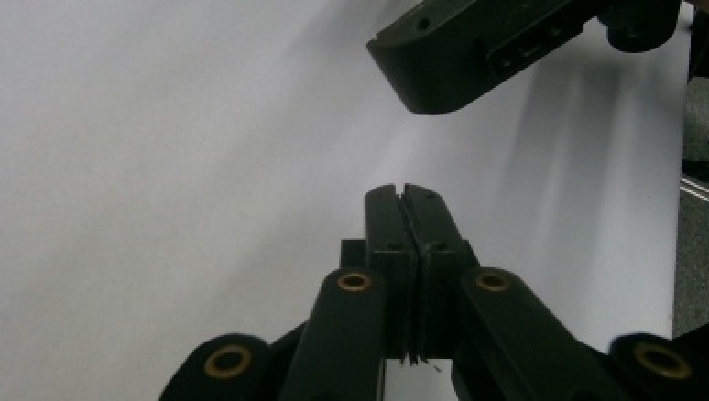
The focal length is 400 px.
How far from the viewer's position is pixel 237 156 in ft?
0.440

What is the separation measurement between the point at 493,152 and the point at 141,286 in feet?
0.413

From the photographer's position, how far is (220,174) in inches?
5.12

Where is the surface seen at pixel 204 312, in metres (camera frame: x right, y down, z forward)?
(-0.041, 0.031, 0.110)

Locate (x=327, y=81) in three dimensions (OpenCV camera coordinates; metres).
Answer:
(-0.011, -0.047, 0.155)

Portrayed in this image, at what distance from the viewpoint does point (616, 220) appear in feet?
0.469

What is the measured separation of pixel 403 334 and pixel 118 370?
7.6cm

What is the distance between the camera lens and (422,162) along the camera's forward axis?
14.3cm

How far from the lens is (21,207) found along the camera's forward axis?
11.6 cm

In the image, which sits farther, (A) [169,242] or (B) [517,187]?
(B) [517,187]

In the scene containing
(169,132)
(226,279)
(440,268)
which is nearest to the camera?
(440,268)

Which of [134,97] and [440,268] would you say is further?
[134,97]

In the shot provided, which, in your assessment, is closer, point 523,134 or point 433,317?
point 433,317

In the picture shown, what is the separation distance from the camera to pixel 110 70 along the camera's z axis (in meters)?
0.144

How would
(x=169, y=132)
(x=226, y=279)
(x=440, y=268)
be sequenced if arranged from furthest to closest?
1. (x=169, y=132)
2. (x=226, y=279)
3. (x=440, y=268)

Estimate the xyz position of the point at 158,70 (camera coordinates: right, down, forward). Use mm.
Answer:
(-73, -48, 147)

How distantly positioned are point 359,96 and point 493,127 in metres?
0.054

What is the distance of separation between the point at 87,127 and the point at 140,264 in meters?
0.054

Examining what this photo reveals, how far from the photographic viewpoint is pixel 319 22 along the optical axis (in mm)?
171

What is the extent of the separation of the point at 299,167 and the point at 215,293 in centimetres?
4.9

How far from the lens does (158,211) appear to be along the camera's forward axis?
0.121 metres

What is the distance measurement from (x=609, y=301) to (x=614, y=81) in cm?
10.8

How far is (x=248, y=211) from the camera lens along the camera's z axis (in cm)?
12.5
